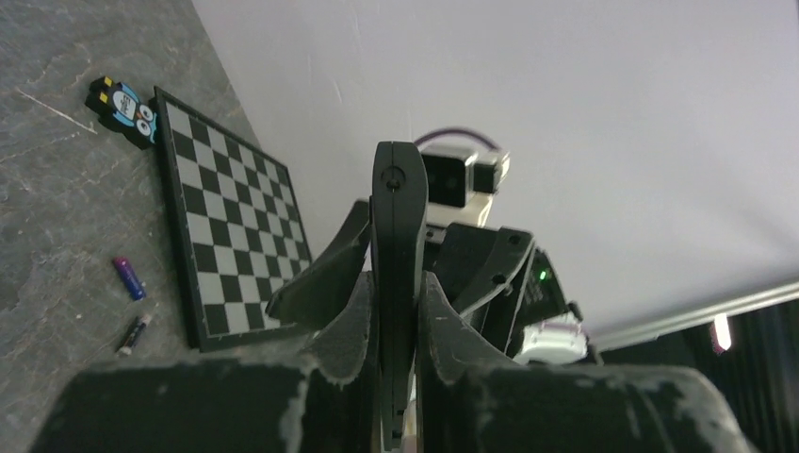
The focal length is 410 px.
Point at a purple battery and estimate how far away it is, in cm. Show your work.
Position in the image: (123, 266)
Edge pixels: (118, 257), (141, 299)
Apparent size = √((141 - 118)² + (299 - 257)²) = 48 px
True size ≈ 4.4 cm
Distance = focal length · true size / apparent size = 410 · 4.4 / 48 = 37.6 cm
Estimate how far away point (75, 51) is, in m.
0.410
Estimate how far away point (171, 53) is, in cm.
57.2
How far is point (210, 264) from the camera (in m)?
0.466
